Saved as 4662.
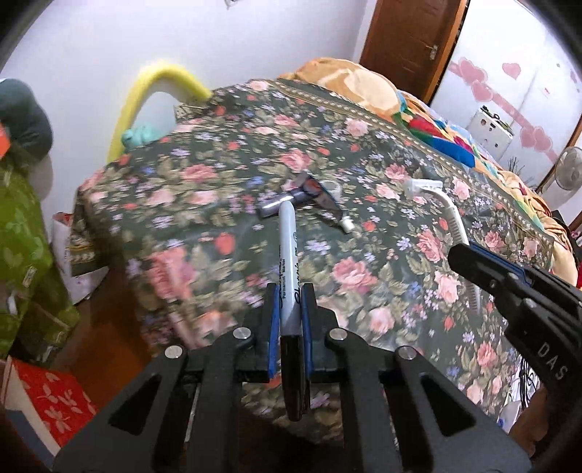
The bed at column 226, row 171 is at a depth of 0.32 meters.
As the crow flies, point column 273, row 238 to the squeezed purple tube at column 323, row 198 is 0.09 meters.
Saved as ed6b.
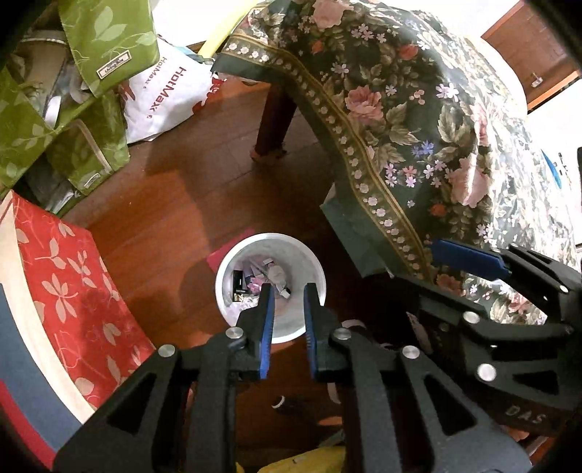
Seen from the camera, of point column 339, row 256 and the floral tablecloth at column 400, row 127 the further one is point column 339, row 256.
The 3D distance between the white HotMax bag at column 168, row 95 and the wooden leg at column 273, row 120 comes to 0.32 meters.
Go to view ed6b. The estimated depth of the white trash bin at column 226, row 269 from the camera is 0.35 meters.
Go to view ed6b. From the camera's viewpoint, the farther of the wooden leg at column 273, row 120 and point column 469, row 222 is the wooden leg at column 273, row 120.
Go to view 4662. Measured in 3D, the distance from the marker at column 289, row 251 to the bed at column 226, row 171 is 0.24 meters.
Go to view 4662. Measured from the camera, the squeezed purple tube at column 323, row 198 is 0.30 meters away.
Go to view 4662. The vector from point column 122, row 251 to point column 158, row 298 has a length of 0.07 meters.
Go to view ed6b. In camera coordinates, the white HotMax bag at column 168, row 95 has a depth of 0.45 meters.
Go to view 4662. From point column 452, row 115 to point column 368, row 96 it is 1.59 meters.
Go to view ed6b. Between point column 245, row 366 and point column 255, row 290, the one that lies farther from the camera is point column 255, row 290.
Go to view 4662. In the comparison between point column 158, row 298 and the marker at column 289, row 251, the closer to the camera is the marker at column 289, row 251.
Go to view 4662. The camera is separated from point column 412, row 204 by 0.36 meters.
